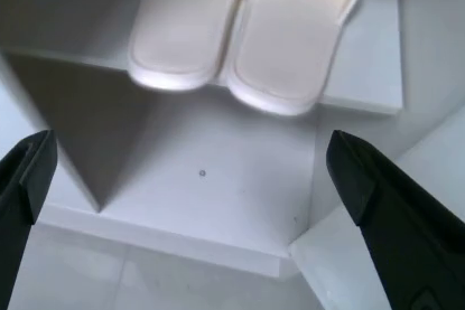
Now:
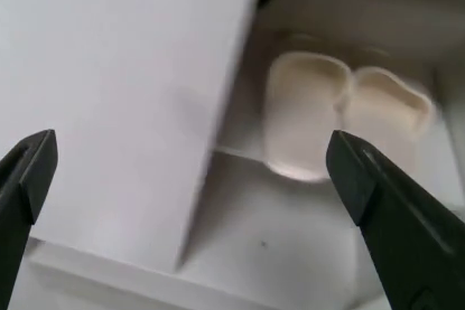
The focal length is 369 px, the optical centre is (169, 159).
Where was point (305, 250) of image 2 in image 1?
[250, 177]
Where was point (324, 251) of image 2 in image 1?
[273, 177]
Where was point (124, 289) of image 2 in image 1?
[72, 230]
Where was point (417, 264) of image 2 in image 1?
on the gripper
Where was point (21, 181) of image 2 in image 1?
on the gripper
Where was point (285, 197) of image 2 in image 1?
[231, 119]
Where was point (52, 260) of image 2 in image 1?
out of view
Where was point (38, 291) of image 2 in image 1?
out of view
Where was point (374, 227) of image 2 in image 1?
on the gripper
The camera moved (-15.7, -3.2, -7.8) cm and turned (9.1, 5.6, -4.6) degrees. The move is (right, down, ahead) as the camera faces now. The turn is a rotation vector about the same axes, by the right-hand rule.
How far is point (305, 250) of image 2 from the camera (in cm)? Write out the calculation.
Same point in image 1: (250, 177)
Lens distortion: small
Without the rotation = (250, 177) rotated by (-9.1, -5.6, 4.6) degrees = (210, 241)
Parallax in x = 210 - 305 = -95 px
Pixels from centre = 210 - 169 = 41 px
Depth = (focal length * move right - pixels from centre * move ahead) / parallax = (369 * (-15.7) - 41 * (-7.8)) / (-95) = (-5793.3 - (-319.8)) / (-95) = -5473.5 / (-95) = 57.6 cm
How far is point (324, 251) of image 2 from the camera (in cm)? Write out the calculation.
Same point in image 1: (273, 177)
Lens distortion: small
Without the rotation = (273, 177) rotated by (-9.1, -5.6, 4.6) degrees = (233, 243)
Parallax in x = 233 - 324 = -91 px
Pixels from centre = 233 - 169 = 64 px
Depth = (focal length * move right - pixels from centre * move ahead) / parallax = (369 * (-15.7) - 64 * (-7.8)) / (-91) = (-5793.3 - (-499.2)) / (-91) = -5294.1 / (-91) = 58.2 cm
